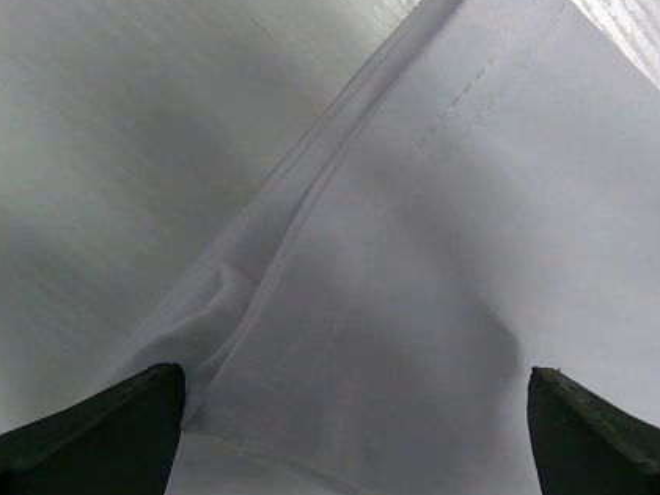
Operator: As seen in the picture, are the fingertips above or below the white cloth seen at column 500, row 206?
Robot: below
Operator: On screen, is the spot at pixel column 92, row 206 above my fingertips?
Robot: yes
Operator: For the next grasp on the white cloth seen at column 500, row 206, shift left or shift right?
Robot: right
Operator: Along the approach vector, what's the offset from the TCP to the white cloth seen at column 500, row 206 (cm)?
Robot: 2.7
